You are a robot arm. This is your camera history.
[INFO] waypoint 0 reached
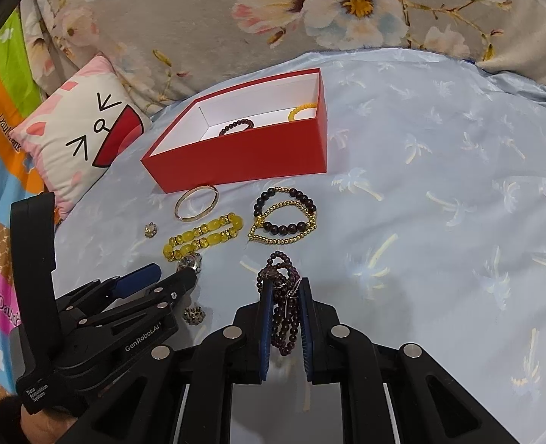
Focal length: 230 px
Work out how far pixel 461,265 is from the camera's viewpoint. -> 13.2 cm
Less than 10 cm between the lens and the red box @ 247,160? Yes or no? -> No
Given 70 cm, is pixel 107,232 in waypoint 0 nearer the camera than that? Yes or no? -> Yes
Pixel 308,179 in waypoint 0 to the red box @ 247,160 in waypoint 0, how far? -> 6.7 cm
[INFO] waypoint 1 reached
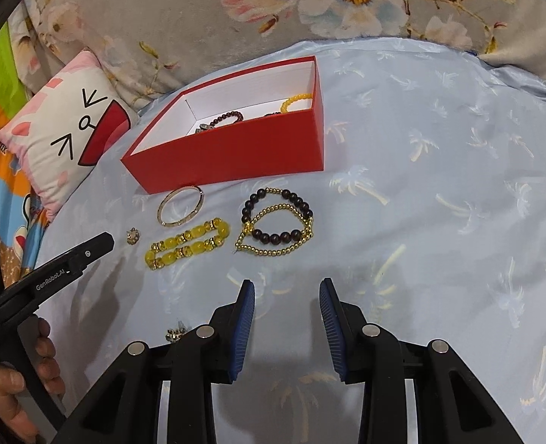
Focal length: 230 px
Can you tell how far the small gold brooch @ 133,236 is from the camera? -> 23.1 cm
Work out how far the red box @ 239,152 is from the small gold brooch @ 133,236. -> 15.1 cm
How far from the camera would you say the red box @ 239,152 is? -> 20.7 cm
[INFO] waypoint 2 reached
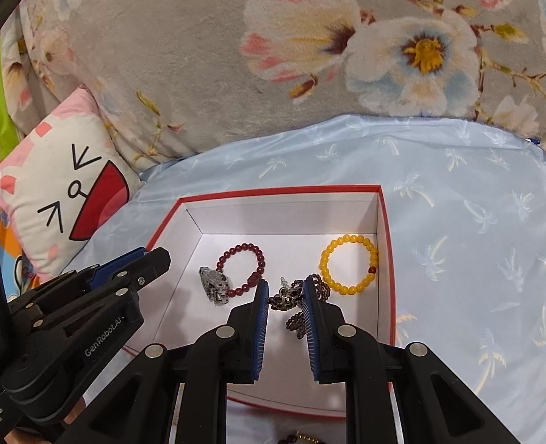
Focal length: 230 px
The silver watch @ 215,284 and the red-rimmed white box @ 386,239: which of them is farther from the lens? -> The silver watch
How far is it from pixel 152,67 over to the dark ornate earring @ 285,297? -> 42.3 cm
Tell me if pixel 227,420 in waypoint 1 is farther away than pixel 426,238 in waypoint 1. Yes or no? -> No
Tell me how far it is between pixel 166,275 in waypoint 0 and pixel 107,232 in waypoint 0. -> 19.1 cm
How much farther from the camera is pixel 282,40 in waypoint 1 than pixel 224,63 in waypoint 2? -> 10.3 cm
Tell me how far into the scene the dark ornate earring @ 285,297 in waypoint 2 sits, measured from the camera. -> 12.2 cm
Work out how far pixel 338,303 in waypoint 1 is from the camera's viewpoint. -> 9.4 cm
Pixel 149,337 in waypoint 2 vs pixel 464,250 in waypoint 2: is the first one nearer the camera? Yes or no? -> No
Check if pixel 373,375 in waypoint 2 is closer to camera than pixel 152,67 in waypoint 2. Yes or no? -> Yes
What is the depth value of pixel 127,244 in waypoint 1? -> 23.4 cm
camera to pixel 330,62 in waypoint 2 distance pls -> 27.4 cm
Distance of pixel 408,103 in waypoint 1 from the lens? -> 24.5 cm
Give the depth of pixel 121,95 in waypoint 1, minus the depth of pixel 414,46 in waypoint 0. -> 17.0 cm
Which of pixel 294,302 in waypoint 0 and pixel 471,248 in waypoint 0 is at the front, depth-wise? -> Pixel 294,302 in waypoint 0
